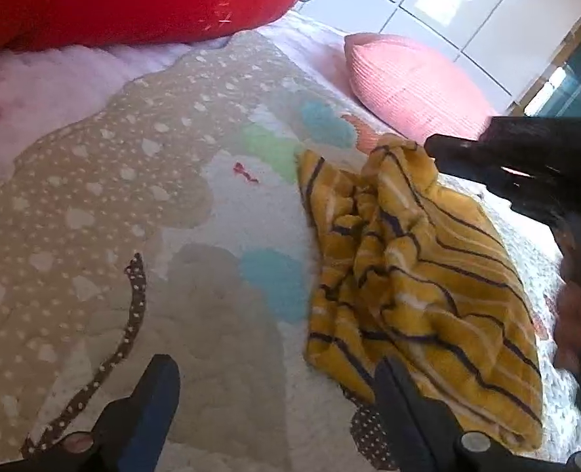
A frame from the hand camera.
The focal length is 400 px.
pixel (234, 19) depth (from camera): 47.8cm
pixel (282, 21) depth (from camera): 95.0cm
pixel (340, 389) depth (from camera): 21.4cm
pixel (338, 320) depth (from camera): 23.6cm
pixel (171, 63) depth (from camera): 39.3cm
pixel (23, 127) depth (from camera): 22.3cm
